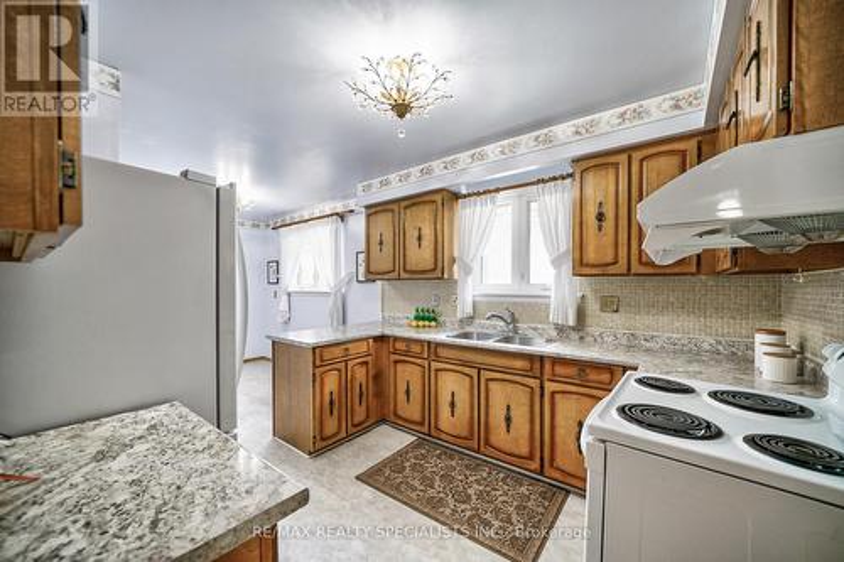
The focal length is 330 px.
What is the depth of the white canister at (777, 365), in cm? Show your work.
Edges: (760, 367), (798, 367)
Actual span ~ 16.9 cm
Apparent span = 798 - 760 = 38 px
Distance = focal length * actual span / apparent span = 330 * 16.9 / 38 = 146.8 cm
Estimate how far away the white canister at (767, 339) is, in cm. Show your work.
Edges: (758, 327), (758, 375)
Actual span ~ 23.3 cm
Apparent span = 375 - 327 = 48 px
Distance = focal length * actual span / apparent span = 330 * 23.3 / 48 = 160.2 cm
